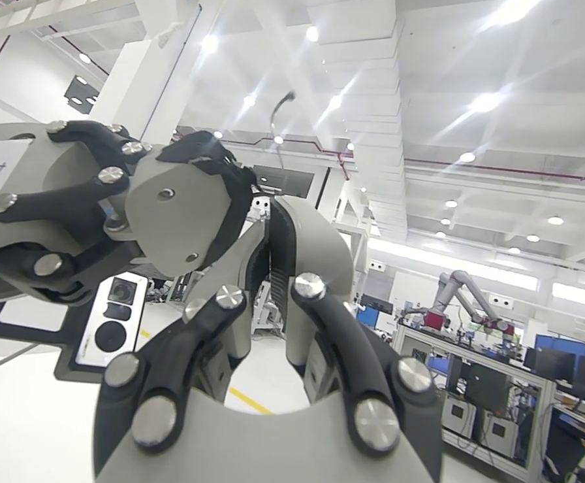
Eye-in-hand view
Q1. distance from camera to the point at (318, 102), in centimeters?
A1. 415.4

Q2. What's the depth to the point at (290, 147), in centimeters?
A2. 553.6

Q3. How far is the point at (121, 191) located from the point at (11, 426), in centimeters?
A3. 46.8

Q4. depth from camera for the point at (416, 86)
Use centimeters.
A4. 366.8

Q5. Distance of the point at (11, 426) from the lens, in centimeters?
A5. 37.4

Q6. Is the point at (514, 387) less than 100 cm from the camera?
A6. No

